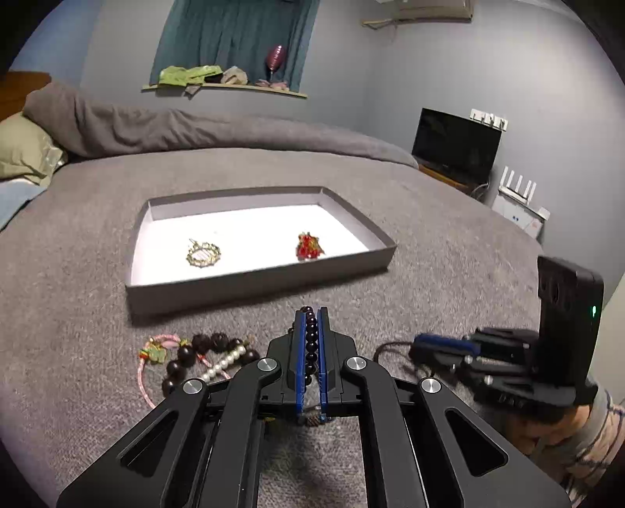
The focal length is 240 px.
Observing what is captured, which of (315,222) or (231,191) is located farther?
(315,222)

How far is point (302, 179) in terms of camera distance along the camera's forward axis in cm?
56.2

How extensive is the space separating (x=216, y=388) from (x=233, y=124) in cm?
92.5

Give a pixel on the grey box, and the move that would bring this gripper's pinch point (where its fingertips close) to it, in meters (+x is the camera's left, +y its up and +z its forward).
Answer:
[258,281], offset (0.047, 0.014, 0.076)

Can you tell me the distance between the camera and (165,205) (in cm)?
29.4

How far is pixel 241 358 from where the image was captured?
0.16 meters

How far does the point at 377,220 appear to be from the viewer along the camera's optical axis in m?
0.42

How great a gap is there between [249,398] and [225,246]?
0.24 meters

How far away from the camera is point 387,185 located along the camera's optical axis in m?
0.66

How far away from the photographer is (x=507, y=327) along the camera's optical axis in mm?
241

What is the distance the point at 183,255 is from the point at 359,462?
0.857 feet

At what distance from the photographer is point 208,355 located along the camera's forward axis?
15.8 cm

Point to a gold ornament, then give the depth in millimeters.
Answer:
(203, 253), 253 millimeters

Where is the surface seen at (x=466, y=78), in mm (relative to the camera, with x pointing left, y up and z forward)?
(-1278, 1488, 1257)

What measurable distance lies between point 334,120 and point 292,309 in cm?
275.0

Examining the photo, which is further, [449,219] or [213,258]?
[449,219]

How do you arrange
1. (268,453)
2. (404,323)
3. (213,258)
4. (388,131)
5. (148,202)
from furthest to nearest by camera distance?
(388,131), (148,202), (213,258), (404,323), (268,453)

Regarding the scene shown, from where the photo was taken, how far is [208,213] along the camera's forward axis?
33.4cm

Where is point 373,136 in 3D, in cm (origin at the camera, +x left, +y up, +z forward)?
(-65.5, 131.3, 231.7)
